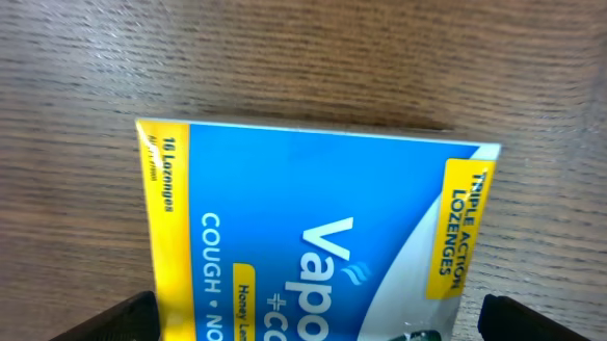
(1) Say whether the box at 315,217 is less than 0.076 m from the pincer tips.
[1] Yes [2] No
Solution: [1] Yes
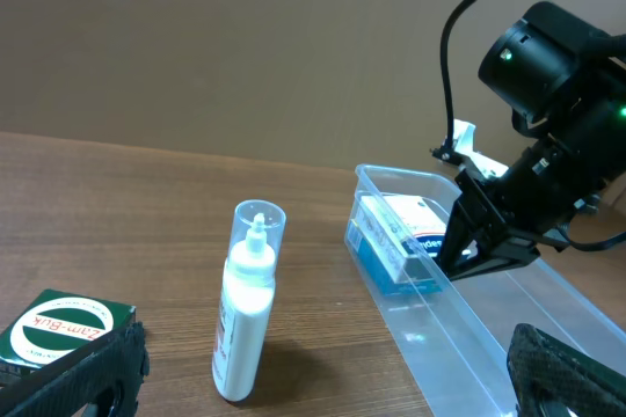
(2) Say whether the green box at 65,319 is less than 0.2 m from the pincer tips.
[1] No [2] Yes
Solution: [1] No
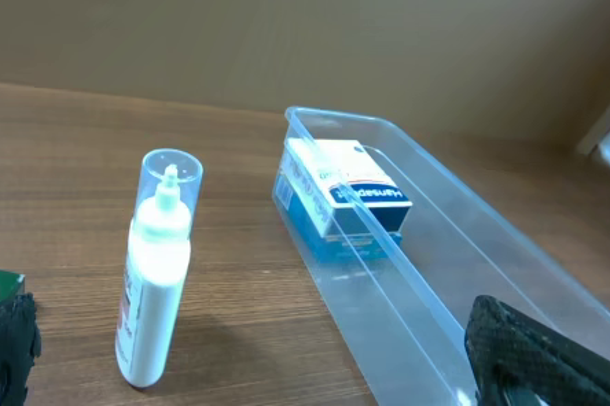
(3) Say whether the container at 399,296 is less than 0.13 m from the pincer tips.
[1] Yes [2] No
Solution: [2] No
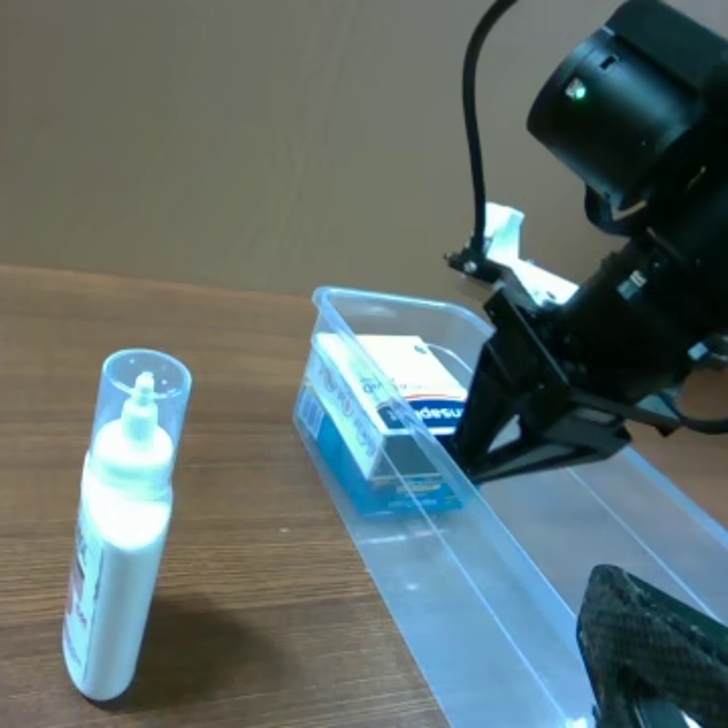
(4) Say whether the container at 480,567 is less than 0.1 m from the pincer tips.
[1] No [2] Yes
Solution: [1] No
